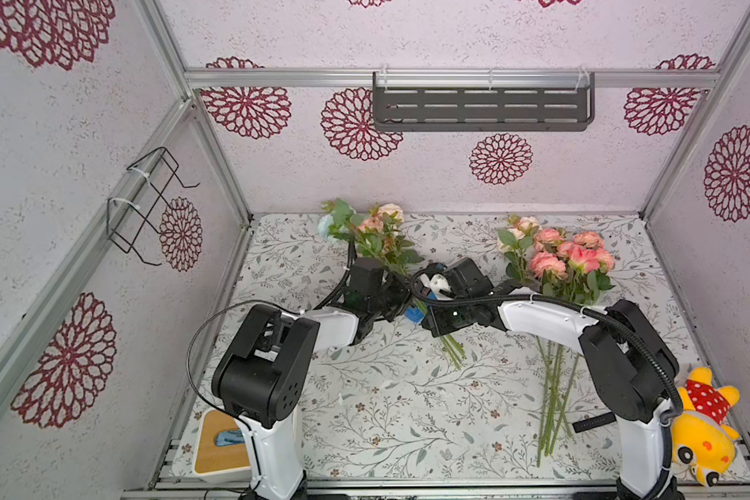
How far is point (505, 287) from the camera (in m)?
0.734
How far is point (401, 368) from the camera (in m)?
0.942
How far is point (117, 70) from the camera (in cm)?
76.7
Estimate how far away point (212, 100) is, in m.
0.999
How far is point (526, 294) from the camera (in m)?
0.684
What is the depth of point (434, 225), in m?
1.222
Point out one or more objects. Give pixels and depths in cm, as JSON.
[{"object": "pink rose bouquet", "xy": [549, 257], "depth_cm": 106.2}, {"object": "yellow plush bear toy", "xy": [707, 436], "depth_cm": 78.1}]
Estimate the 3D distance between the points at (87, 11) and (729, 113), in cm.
126.9
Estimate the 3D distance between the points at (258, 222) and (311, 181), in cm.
22.1
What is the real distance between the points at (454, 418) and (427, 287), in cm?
27.3
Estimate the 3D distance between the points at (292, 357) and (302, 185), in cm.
77.2
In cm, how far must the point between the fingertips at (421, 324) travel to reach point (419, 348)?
6.6
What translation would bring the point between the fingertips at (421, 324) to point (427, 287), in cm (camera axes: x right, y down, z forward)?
1.4, -8.5, -5.4
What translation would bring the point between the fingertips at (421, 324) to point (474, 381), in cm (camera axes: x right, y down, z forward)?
11.4, 12.0, -2.7
